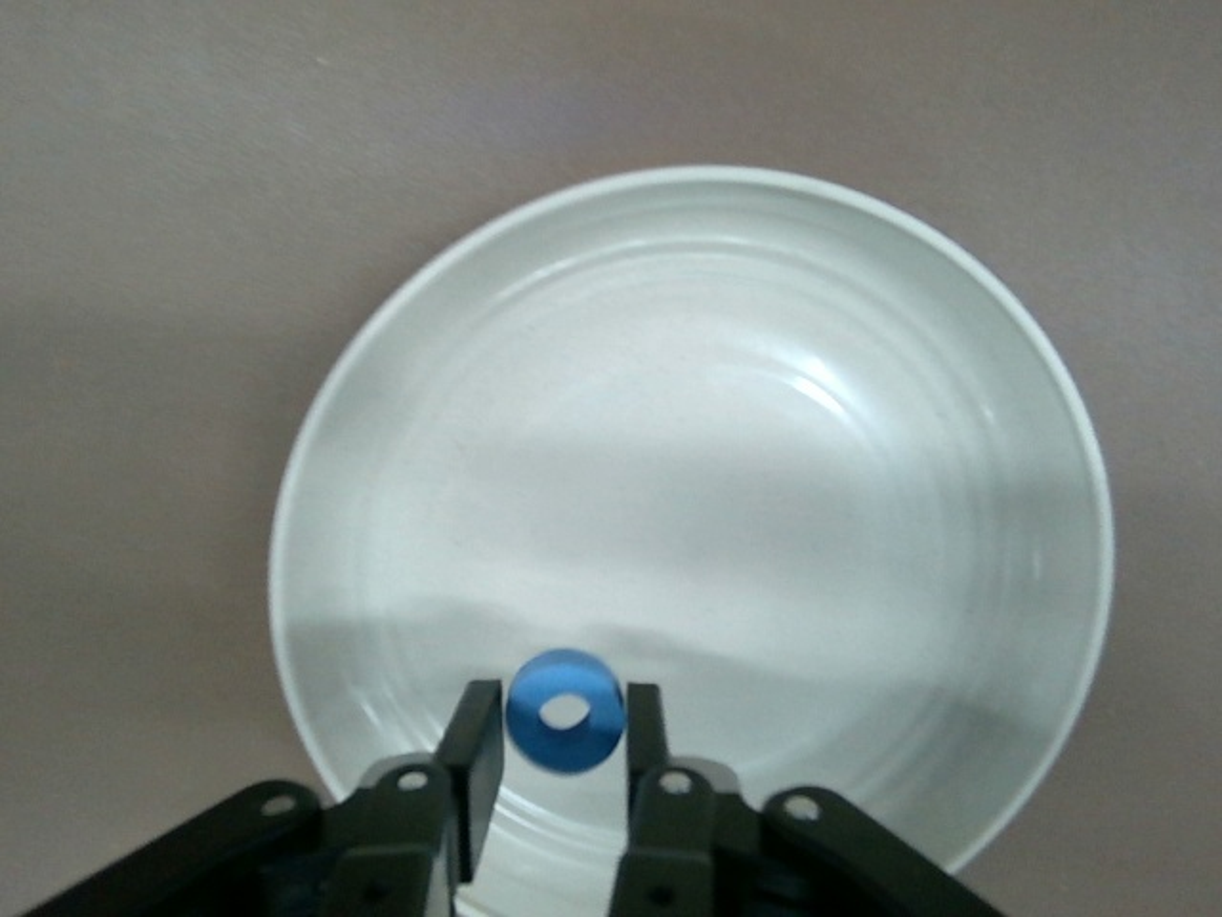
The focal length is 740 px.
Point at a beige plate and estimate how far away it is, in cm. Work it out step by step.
Position in the image: (766, 384)
Edge pixels: (293, 452), (1114, 551)
Apparent size = √((1114 − 293)² + (551 − 452)²) = 827 px
True size ≈ 19.2 cm
Distance = focal length × true size ÷ apparent size = 740 × 19.2 ÷ 827 = 17.2 cm
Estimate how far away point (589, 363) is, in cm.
17.9
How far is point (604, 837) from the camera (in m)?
0.201
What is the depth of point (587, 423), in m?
0.183
